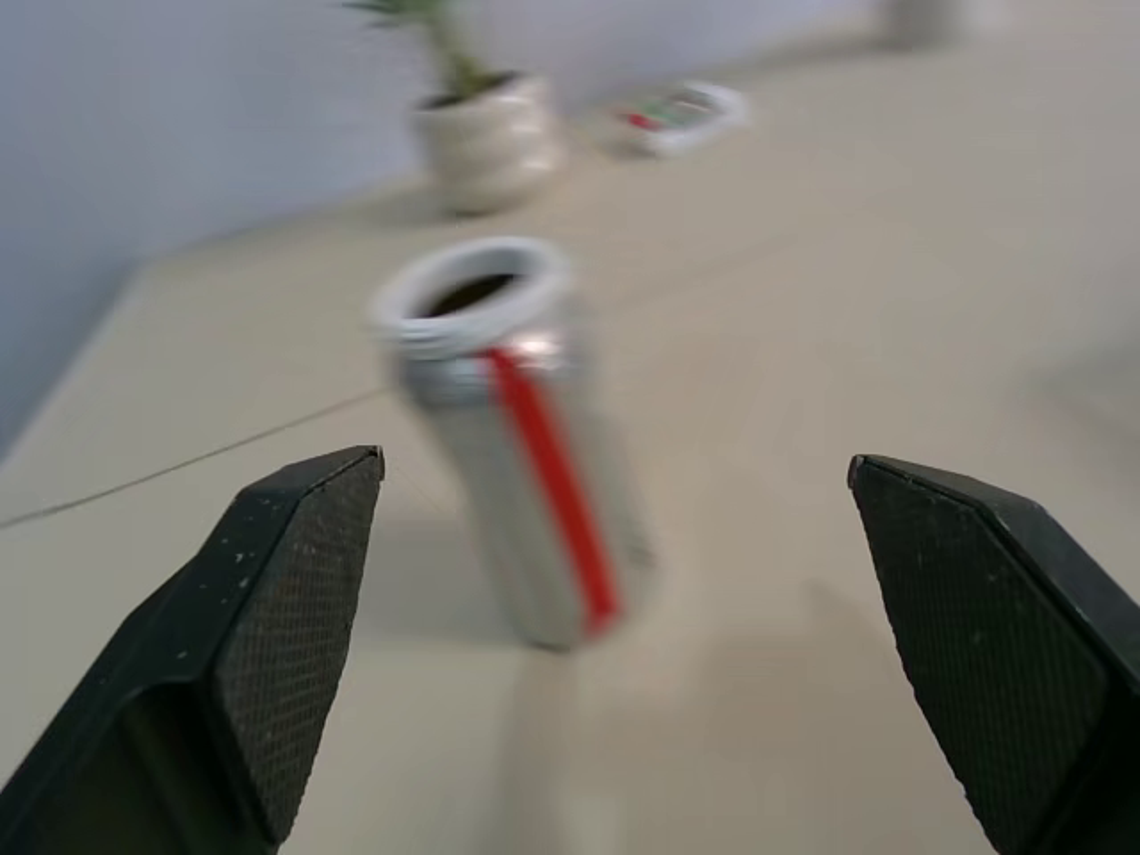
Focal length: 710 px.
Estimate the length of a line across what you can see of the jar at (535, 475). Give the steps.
Actual span ≈ 10.9 cm
Edges: (453, 246), (594, 638)
Apparent span = sqrt((594 - 453)^2 + (638 - 246)^2) = 417 px
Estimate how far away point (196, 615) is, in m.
0.06
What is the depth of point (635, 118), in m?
0.56
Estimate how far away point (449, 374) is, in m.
0.15
